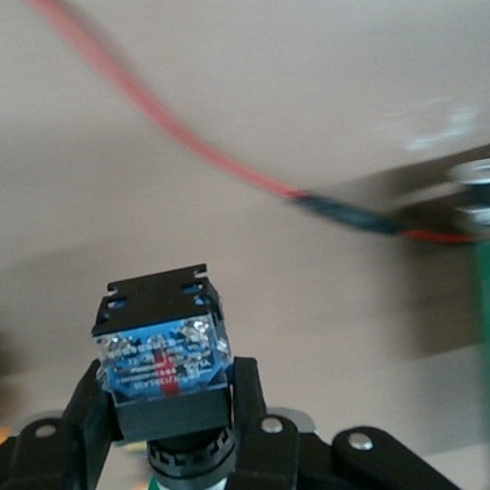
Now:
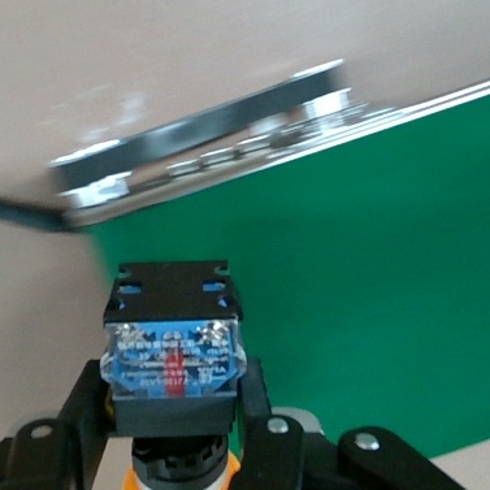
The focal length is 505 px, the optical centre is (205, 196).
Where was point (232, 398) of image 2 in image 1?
on the gripper
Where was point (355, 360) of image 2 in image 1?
out of view
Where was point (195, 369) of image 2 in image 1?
moved
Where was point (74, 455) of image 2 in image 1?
on the gripper
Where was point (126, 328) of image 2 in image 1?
moved
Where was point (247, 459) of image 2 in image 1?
on the gripper
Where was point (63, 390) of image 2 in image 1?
[338, 376]
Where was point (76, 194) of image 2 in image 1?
[489, 209]
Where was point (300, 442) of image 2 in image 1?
on the gripper
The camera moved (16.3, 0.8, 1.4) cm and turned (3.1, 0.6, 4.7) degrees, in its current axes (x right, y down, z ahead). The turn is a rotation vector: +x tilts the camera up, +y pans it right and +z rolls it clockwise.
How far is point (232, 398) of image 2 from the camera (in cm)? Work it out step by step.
In image 1: it moves with the camera, so can't triangulate
Depth ≈ 13.4 cm
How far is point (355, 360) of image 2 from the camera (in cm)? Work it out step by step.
In image 1: out of view, so can't triangulate
Depth ≈ 21.0 cm
